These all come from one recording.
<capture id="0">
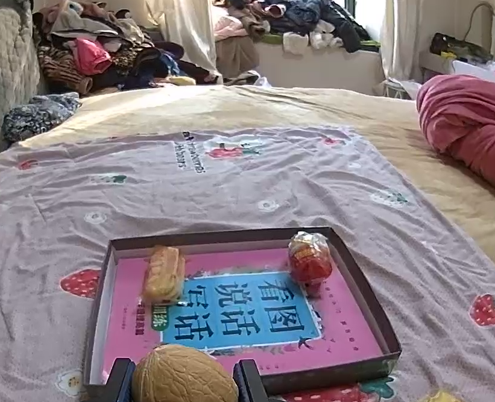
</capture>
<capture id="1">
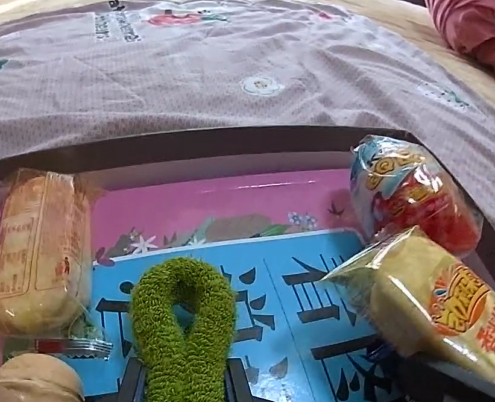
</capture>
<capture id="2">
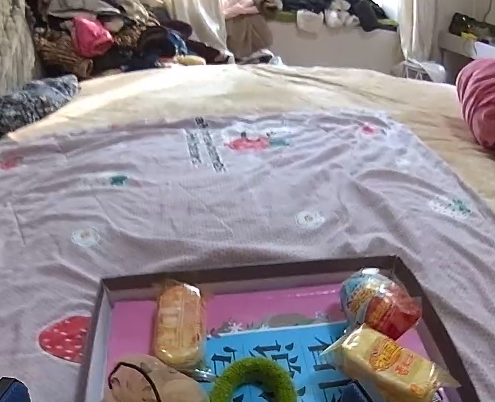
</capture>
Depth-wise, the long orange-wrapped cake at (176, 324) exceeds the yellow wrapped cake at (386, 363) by 55 mm.
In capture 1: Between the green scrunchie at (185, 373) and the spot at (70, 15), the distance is 578 mm.
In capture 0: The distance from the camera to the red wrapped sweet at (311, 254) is 424 mm.
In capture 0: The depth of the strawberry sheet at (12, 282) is 413 mm.
